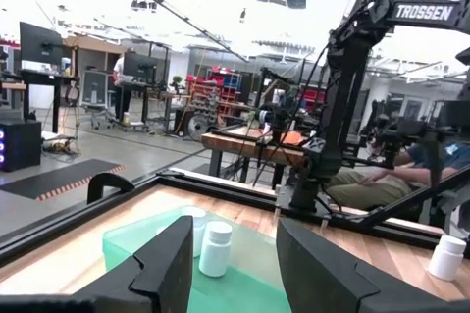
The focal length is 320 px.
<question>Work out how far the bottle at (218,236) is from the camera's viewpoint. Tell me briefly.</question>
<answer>The bottle at (218,236) has a depth from the camera of 0.449 metres.</answer>
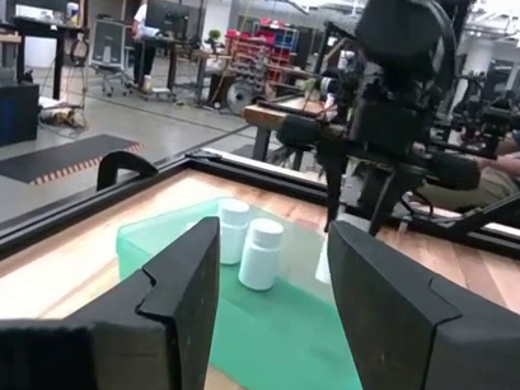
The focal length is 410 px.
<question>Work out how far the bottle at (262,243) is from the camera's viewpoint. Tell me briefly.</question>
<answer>The bottle at (262,243) has a depth from the camera of 0.450 metres.</answer>
